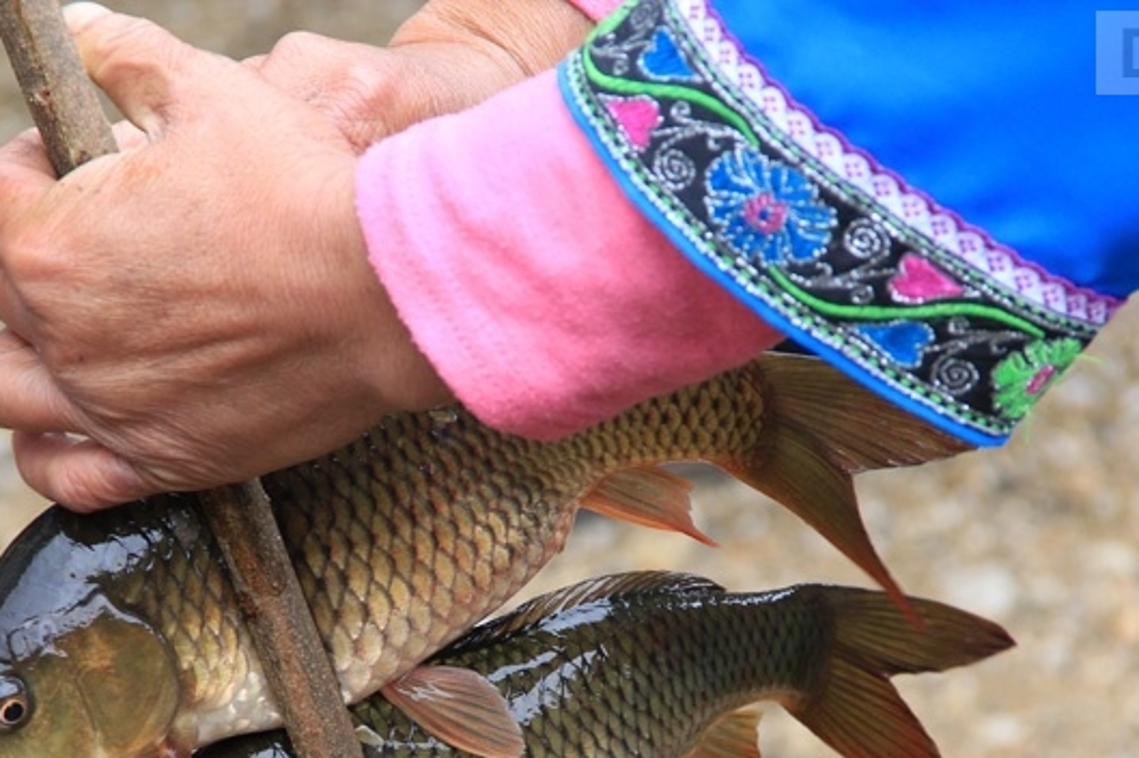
The pink sleeve cuff at (539,268) lies at roughly 681 millimeters from the camera.
In this image, the depth of the surface at (1051,175) is roughly 666 millimeters.
The distance from the surface at (225,612) to the pink sleeve cuff at (539,268) is 138 millimeters.
The real-world distance between the surface at (1051,175) and the surface at (18,222) is approximately 237 millimeters.
The surface at (18,222) appears at a camera distance of 725 millimeters.
The distance from the camera to the surface at (225,612) is 766 millimeters.
Seen from the camera, the surface at (722,190) lies at a depth of 669 millimeters.
